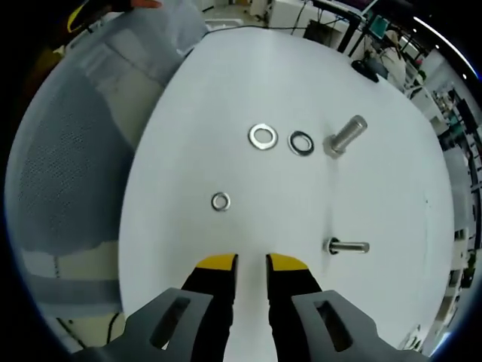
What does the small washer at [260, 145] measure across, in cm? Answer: 3.5 cm.
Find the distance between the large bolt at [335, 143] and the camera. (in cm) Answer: 17.3 cm.
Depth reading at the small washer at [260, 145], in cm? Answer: 18.0 cm.
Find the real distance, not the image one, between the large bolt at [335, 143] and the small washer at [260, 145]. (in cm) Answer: 9.6 cm.
